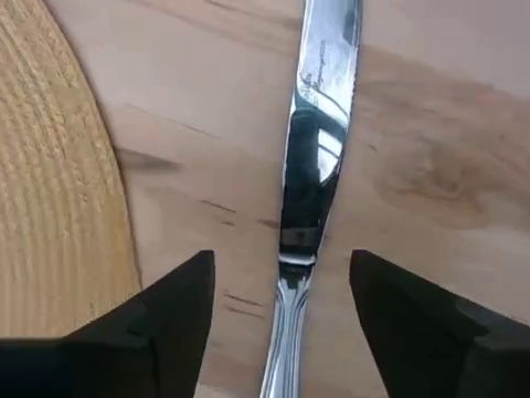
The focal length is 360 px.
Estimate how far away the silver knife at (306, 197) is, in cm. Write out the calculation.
Actual span ≈ 1.6 cm
Edge pixels: (283, 195), (331, 201)
Apparent span = √((331 - 283)² + (201 - 195)²) = 48 px
Distance from the camera = focal length × actual span / apparent span = 360 × 1.6 / 48 = 12.0 cm
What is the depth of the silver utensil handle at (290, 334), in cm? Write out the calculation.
Actual span ≈ 1.1 cm
Edge pixels: (271, 333), (302, 336)
Apparent span = √((302 - 271)² + (336 - 333)²) = 31 px
Distance from the camera = focal length × actual span / apparent span = 360 × 1.1 / 31 = 12.8 cm
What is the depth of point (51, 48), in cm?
12.2
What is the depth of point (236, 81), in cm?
11.9
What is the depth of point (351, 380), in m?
0.132
